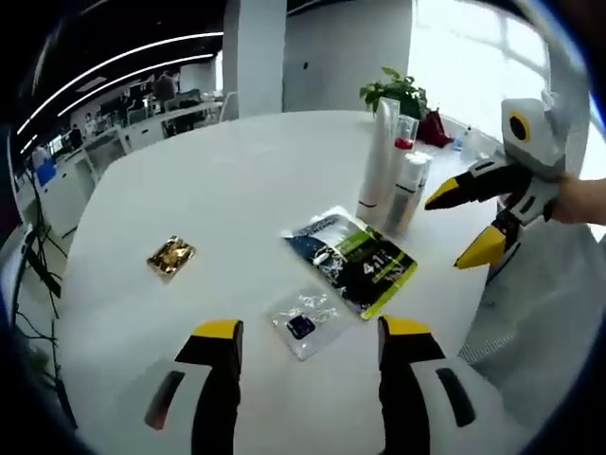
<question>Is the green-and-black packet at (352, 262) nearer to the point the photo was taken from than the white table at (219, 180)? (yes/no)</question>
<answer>yes</answer>
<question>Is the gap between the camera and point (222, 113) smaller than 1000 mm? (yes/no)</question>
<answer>no</answer>
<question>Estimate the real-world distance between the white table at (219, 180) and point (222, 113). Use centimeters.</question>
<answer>approximately 149.8 cm</answer>
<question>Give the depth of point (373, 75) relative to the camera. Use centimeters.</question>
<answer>approximately 199.2 cm</answer>
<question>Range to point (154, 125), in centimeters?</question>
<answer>approximately 143.6 cm</answer>
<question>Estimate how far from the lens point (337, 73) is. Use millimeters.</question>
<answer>approximately 2317 mm</answer>
